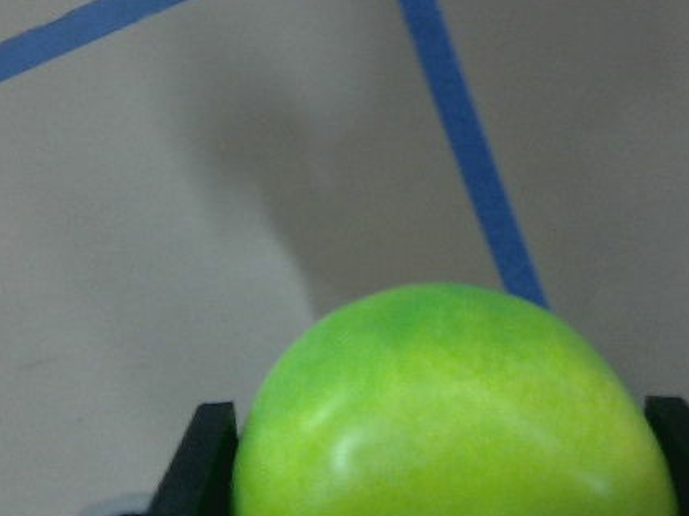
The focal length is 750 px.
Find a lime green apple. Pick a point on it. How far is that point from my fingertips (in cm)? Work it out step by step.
Where the fingertips would meet: at (436, 423), depth ≈ 16.0 cm
Lime green apple: at (441, 411), depth ≈ 13.5 cm
Forward = object depth - fingertip depth = 13.5 - 16.0 = -2.5 cm
Right of the fingertips ≈ -0.1 cm
Down from the fingertips ≈ -1.1 cm
Distance = sqrt(forward^2 + right^2 + down^2) = sqrt((-2.5)^2 + (-0.1)^2 + (-1.1)^2) = 2.7 cm
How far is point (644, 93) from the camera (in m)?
0.206
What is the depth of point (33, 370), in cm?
22.7
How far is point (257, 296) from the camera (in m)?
0.219
